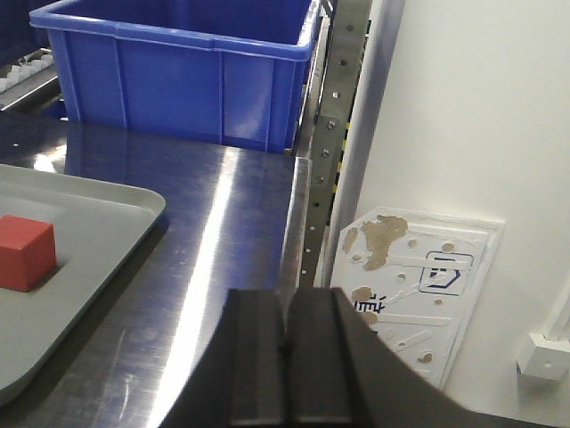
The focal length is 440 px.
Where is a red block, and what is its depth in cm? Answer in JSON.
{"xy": [27, 240], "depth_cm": 28.5}
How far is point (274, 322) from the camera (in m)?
0.098
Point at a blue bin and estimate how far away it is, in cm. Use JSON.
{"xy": [205, 70], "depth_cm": 55.9}
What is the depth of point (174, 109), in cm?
59.6
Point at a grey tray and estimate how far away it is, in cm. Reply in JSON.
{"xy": [101, 218], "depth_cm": 38.5}
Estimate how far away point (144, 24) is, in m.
0.853
